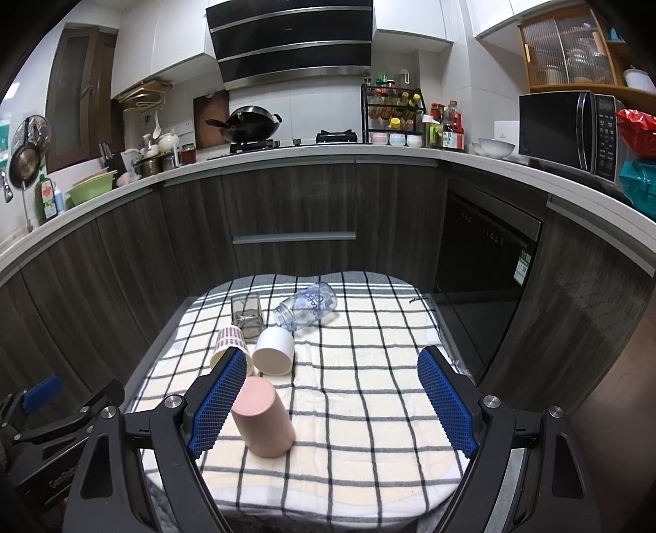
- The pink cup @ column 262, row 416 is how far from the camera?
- 240 millimeters from the camera.
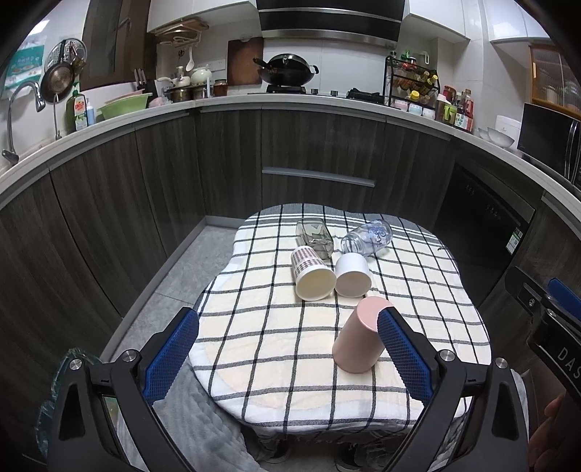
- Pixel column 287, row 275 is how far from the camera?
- 444 millimeters from the camera.
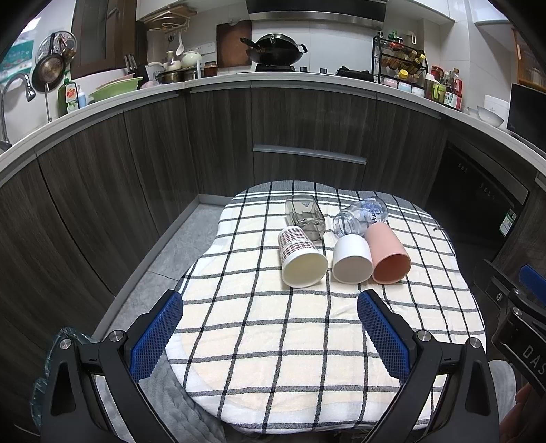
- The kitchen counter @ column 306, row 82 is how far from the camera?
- 811 millimeters from the camera.
